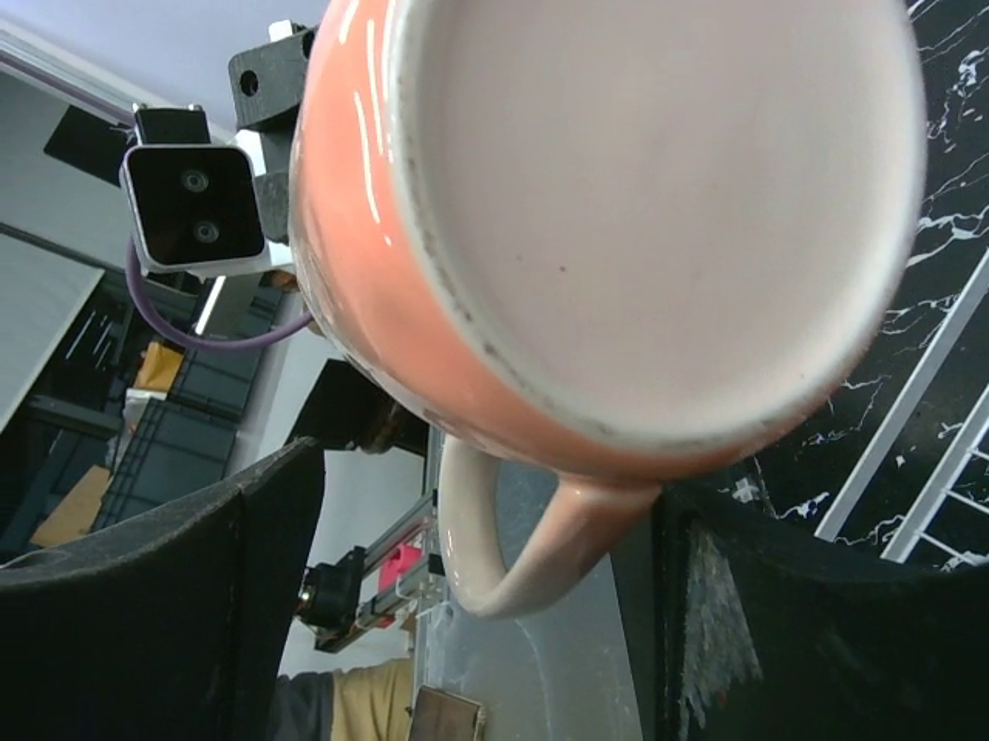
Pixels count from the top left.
**Question:** The mug is on the left or the right of the end effector?
A) right B) left
**Answer:** A

**Question:** What's the distance to the mug from the camera position?
A) 12.9 centimetres B) 6.6 centimetres
**Answer:** B

